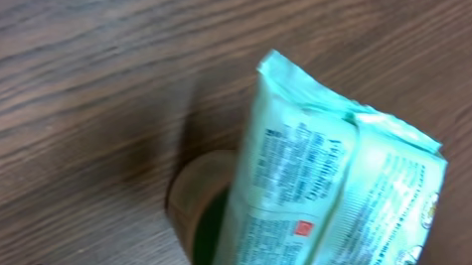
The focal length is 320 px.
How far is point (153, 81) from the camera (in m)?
0.18
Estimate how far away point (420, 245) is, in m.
0.11
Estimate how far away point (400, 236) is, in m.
0.11
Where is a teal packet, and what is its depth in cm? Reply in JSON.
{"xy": [339, 174], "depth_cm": 9.7}
